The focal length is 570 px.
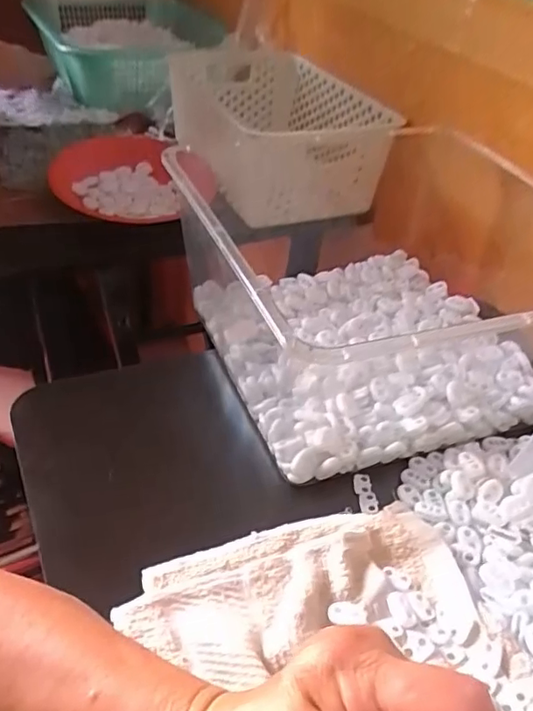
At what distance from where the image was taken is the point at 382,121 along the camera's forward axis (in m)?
0.749

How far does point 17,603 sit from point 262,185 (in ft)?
1.854

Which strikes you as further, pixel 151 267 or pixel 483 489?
pixel 151 267

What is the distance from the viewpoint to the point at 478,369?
498mm

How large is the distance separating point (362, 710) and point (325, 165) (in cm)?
63.3

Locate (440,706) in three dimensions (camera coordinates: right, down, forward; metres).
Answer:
(0.055, 0.111, 0.168)

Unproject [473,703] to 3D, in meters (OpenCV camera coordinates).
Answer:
(0.067, 0.111, 0.170)

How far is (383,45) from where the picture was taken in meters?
1.025

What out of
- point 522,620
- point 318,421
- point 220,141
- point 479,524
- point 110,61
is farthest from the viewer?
point 110,61

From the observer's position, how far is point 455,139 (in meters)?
0.580

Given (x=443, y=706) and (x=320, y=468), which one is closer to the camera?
(x=443, y=706)

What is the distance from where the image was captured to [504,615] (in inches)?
12.78

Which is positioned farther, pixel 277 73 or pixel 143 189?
pixel 277 73

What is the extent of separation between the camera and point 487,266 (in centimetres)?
64.9

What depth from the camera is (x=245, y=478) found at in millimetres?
428

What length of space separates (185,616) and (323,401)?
0.196m

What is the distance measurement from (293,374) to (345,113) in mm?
501

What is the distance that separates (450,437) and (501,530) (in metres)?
0.086

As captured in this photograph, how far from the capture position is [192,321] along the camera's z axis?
81.9 centimetres

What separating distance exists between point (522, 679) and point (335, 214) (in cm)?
60.1

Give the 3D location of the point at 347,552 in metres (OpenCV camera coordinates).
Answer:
(0.052, 0.127, 0.353)

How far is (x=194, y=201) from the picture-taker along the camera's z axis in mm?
409

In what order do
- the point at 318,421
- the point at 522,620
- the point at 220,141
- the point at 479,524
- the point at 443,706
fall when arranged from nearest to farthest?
the point at 443,706 < the point at 522,620 < the point at 479,524 < the point at 318,421 < the point at 220,141
